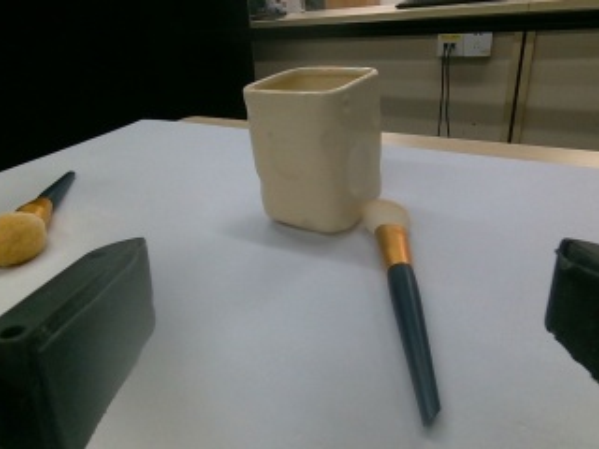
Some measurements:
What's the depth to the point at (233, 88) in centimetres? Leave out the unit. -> 136.6
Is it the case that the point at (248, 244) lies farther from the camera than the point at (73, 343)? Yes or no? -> Yes.
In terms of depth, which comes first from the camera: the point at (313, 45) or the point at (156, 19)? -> point at (156, 19)
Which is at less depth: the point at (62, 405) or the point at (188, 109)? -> point at (62, 405)
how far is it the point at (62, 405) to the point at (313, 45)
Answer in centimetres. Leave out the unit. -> 169.1
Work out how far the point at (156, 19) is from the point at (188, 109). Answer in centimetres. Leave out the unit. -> 25.4
